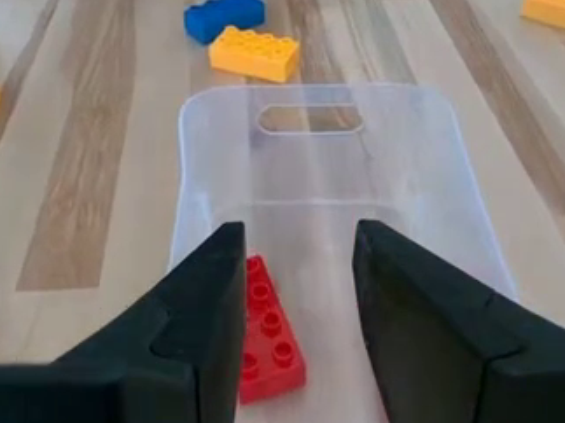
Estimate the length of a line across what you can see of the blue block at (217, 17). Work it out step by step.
Physical span: about 7.2 cm
Opposite edges: (184, 29), (262, 2)
Span in the image = sqrt((262 - 184)^2 + (29 - 2)^2) = 83 px
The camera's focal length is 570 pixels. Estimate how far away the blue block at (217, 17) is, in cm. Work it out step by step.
Depth = focal length * physical span / span in the image = 570 * 7.2 / 83 = 49.4 cm
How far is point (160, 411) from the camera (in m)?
0.04
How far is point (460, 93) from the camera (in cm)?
42.2
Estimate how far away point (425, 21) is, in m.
0.50
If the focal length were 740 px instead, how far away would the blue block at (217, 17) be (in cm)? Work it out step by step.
Depth = focal length * physical span / span in the image = 740 * 7.2 / 83 = 64.2 cm
